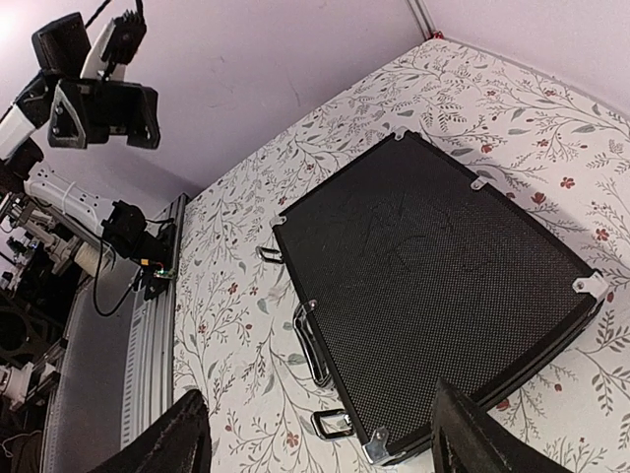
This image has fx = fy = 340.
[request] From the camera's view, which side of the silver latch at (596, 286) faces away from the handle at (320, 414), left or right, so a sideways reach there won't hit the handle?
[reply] right
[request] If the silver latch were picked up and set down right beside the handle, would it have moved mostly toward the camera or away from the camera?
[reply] away from the camera
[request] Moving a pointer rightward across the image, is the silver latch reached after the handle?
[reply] yes
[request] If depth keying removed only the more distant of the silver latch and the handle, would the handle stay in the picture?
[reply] no
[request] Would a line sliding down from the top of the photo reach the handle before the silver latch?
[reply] no
